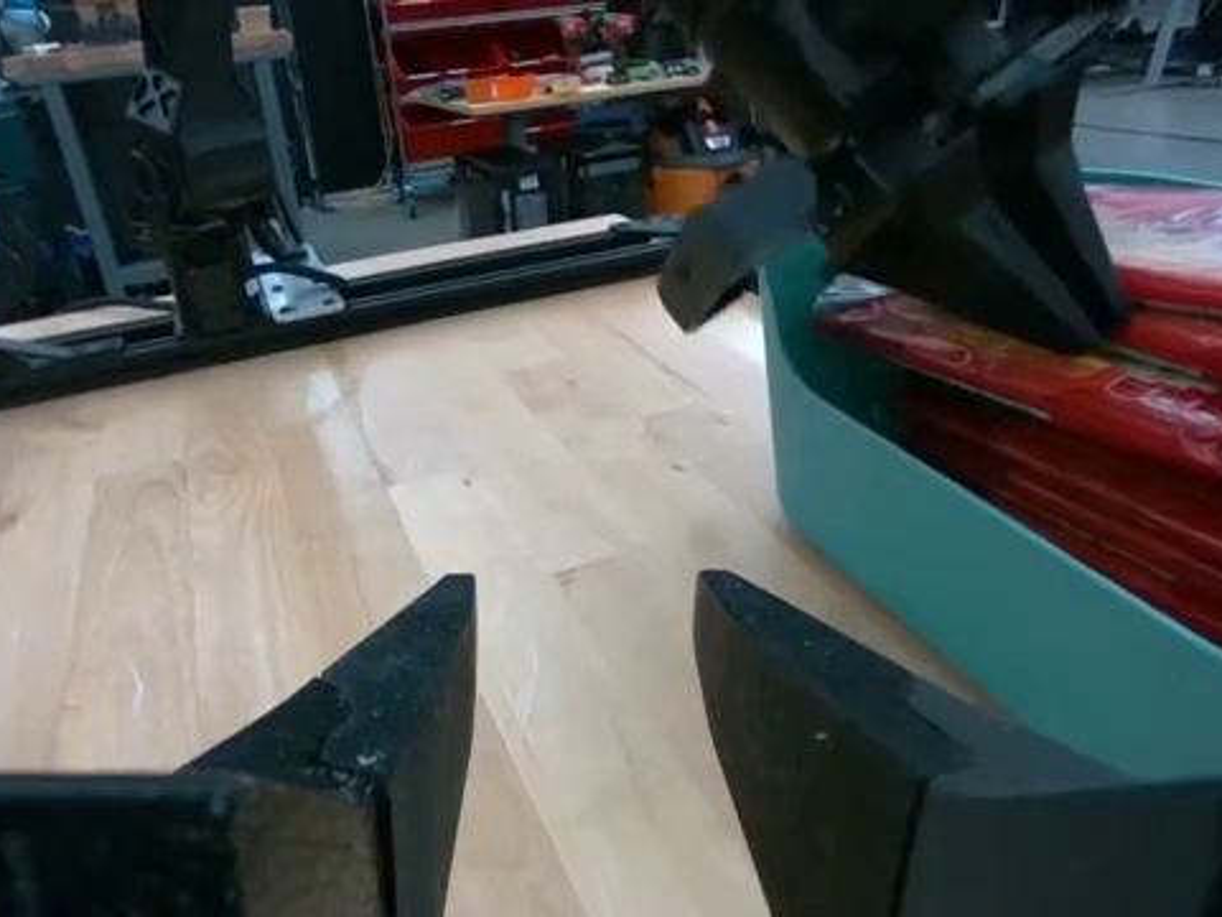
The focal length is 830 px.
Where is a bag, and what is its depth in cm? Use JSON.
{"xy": [1141, 408], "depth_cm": 22.3}
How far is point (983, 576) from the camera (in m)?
0.233
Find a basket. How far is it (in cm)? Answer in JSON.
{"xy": [1085, 661], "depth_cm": 20.8}
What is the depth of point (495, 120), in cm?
298.1
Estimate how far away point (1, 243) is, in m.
2.218
